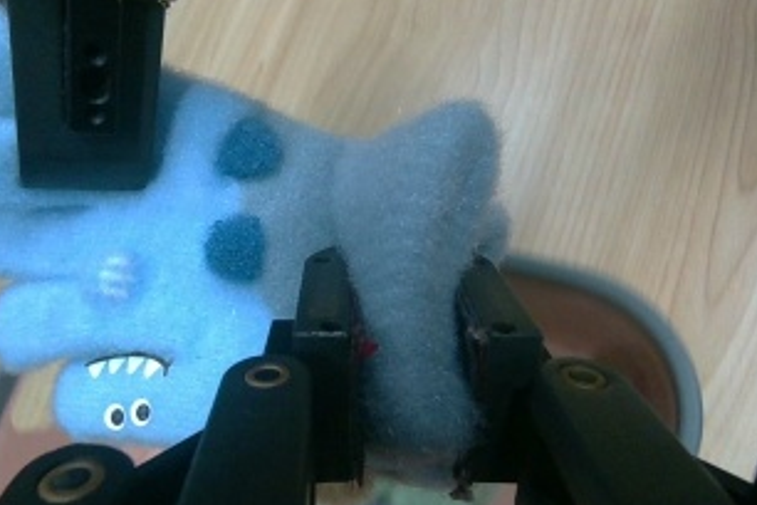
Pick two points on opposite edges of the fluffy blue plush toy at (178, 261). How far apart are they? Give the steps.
Actual size ≈ 6.7 cm
Edge pixels: (139, 442), (216, 88)
Apparent size = sqrt((216 - 139)^2 + (442 - 88)^2) = 362 px
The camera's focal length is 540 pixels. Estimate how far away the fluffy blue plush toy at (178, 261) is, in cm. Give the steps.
Depth = focal length * actual size / apparent size = 540 * 6.7 / 362 = 10.0 cm
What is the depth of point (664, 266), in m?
0.219
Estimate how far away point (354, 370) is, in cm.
7.8
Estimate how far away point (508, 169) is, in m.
0.263
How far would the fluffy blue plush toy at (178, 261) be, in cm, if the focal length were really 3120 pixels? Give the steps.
Depth = focal length * actual size / apparent size = 3120 * 6.7 / 362 = 57.7 cm
